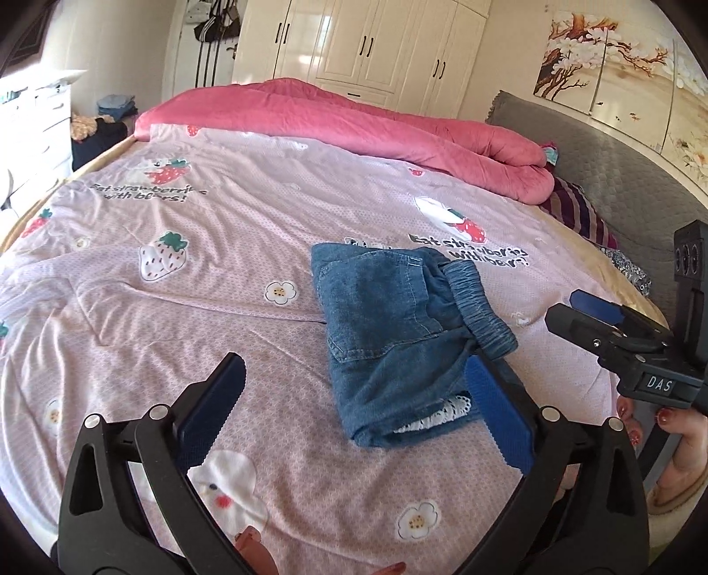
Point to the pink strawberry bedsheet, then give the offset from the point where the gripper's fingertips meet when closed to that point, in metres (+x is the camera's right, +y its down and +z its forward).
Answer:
(177, 310), offset (-0.162, -0.009, 0.083)

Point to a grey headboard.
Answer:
(620, 177)

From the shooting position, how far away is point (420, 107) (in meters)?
2.372

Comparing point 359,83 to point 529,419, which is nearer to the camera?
point 529,419

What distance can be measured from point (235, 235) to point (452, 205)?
0.447m

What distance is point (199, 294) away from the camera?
0.236 m

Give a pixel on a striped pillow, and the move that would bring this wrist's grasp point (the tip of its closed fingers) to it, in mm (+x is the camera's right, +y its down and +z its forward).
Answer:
[575, 212], offset (990, -345, 753)

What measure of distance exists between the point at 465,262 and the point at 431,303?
5.5cm

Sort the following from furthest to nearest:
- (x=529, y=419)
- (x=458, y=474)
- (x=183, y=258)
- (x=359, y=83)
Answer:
(x=359, y=83) > (x=183, y=258) > (x=458, y=474) > (x=529, y=419)

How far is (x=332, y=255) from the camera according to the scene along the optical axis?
24.9cm

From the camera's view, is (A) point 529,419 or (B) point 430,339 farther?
(B) point 430,339

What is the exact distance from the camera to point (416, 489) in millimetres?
146

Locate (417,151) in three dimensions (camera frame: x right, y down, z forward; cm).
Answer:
(18.2, -37.1, 69.3)

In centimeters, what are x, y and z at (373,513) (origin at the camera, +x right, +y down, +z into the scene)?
(1.3, 15.1, 13.0)

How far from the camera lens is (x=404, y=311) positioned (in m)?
0.226

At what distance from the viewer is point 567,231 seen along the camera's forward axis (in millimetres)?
812

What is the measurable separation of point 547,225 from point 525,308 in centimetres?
55.0

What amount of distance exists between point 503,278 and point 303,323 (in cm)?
31.9

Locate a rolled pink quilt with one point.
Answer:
(354, 124)

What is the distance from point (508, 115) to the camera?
158.5cm

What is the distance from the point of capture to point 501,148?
0.962m
